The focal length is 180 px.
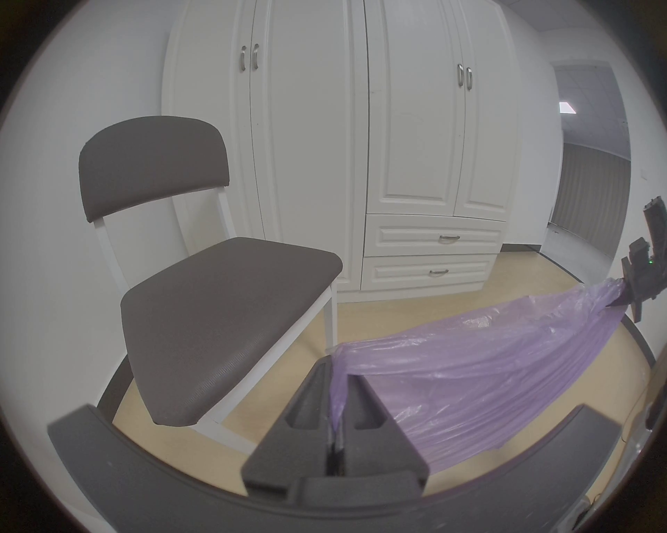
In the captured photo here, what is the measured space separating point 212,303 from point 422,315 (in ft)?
2.757

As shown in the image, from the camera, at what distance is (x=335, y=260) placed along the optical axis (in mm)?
359

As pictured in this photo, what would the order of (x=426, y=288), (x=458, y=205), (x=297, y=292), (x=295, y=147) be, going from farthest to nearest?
(x=426, y=288) → (x=458, y=205) → (x=295, y=147) → (x=297, y=292)

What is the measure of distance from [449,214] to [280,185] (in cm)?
69.4

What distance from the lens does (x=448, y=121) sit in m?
0.484

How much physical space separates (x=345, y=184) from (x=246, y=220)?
1.311 feet

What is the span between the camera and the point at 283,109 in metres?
0.463

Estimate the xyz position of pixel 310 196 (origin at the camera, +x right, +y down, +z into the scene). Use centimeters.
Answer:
(-8.1, -25.7, 62.0)

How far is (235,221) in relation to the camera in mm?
648

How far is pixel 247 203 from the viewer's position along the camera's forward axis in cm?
61.6

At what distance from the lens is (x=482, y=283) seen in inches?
34.95

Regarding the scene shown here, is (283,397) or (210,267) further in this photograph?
(283,397)

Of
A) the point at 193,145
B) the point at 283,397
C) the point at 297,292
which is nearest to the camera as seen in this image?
the point at 297,292

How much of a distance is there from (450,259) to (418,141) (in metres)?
0.557

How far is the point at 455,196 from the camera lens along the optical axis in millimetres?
635

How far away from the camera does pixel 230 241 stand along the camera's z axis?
0.459 m

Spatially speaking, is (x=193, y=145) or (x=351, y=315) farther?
(x=351, y=315)

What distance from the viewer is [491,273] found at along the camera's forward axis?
108.0 cm

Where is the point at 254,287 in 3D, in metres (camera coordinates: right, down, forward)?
(-0.121, 0.031, 0.266)

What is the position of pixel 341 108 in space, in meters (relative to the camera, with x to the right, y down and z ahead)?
(0.030, -0.526, 0.472)

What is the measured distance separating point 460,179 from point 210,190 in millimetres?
996

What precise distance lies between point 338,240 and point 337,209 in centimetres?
12.6
